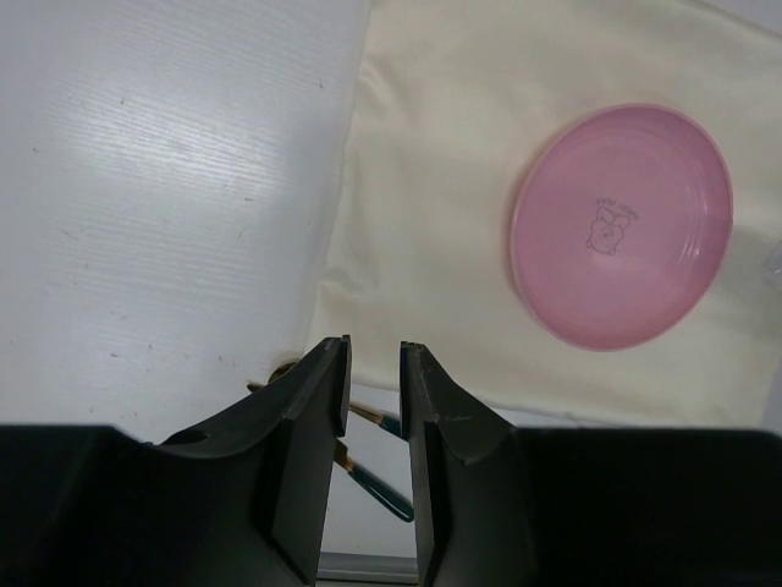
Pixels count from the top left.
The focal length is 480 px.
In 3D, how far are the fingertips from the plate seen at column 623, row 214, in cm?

The plate is 33.6 centimetres away.

